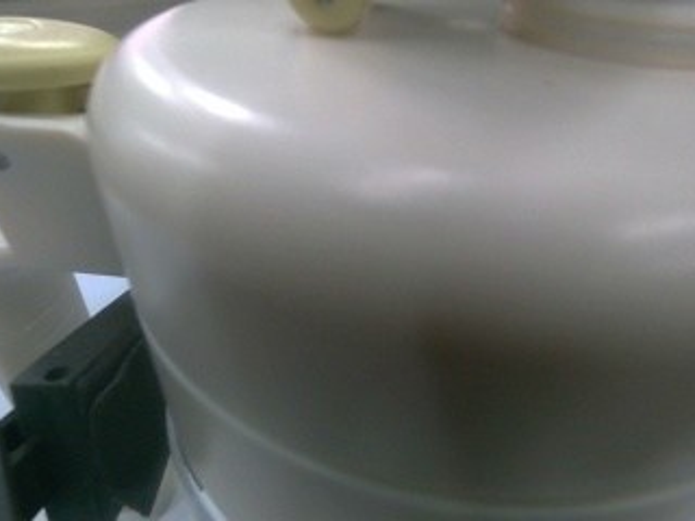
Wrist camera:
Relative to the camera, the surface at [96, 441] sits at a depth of 62 millimetres.
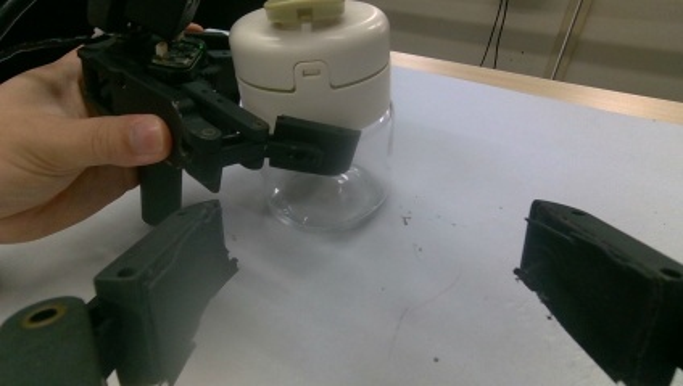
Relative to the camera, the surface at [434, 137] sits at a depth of 292 millimetres.
